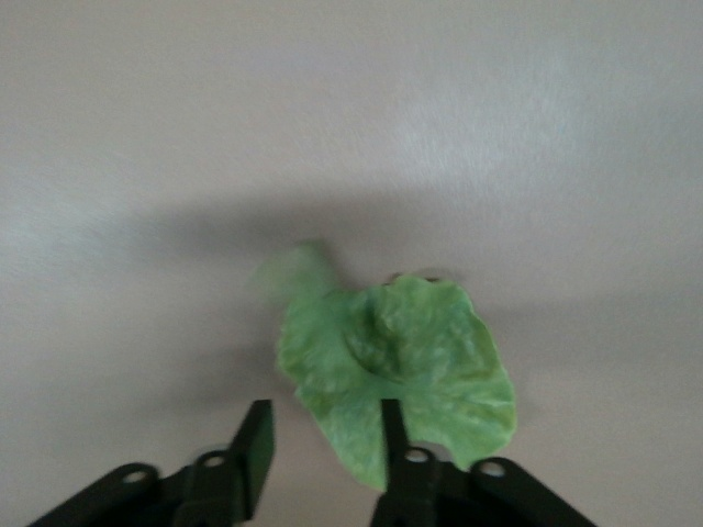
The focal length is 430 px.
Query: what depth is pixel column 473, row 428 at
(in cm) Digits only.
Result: 20
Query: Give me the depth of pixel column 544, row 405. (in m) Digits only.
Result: 0.22
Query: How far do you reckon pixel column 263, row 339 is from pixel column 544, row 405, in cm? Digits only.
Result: 15
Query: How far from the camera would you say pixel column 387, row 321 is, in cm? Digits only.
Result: 20
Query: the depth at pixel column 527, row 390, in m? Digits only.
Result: 0.22
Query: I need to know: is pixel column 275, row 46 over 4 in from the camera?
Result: Yes.
